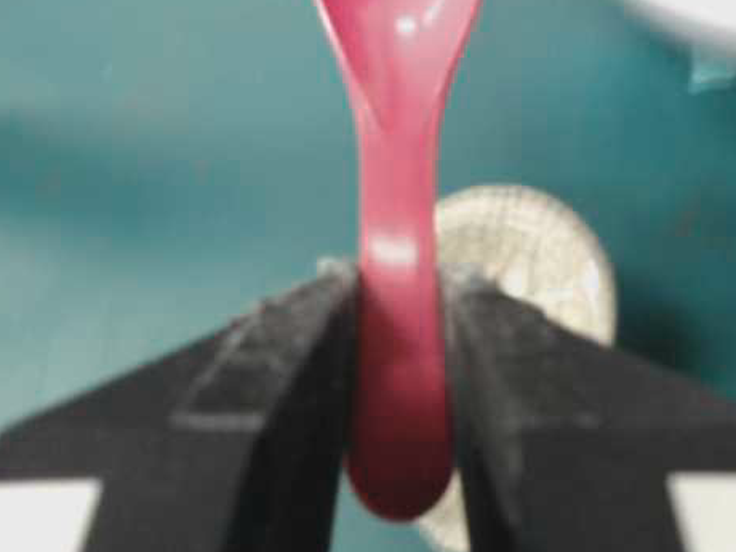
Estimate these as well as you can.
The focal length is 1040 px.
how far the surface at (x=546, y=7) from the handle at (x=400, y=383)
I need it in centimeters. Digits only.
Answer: 21.5
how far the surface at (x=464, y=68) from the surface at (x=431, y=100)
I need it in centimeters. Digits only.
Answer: 17.1
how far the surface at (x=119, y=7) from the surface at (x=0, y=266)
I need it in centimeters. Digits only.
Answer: 11.0
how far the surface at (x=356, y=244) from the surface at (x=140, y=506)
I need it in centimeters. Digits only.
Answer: 23.5
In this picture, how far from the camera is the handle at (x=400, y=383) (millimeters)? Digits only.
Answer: 157
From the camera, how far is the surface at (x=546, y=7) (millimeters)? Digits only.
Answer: 337
